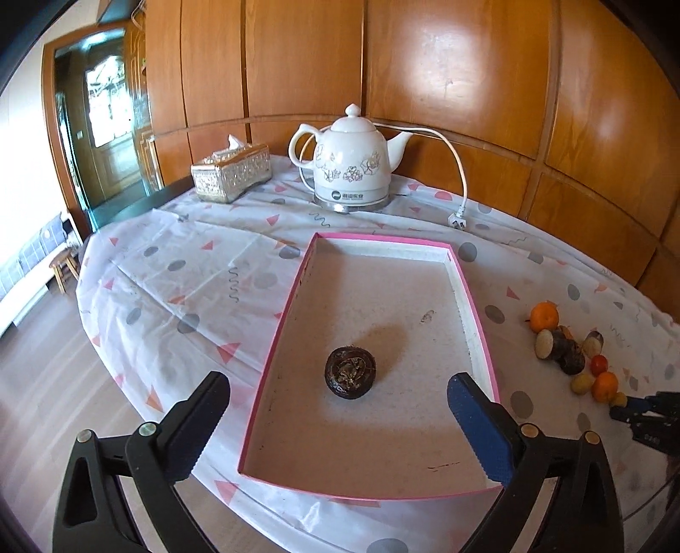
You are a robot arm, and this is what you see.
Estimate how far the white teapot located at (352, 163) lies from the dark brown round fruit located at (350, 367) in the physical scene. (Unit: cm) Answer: About 34.5 centimetres
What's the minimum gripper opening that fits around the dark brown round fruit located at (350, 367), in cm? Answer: About 4.1 centimetres
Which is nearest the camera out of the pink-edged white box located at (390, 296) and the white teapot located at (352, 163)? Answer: The pink-edged white box
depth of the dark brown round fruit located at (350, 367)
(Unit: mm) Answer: About 202 millimetres
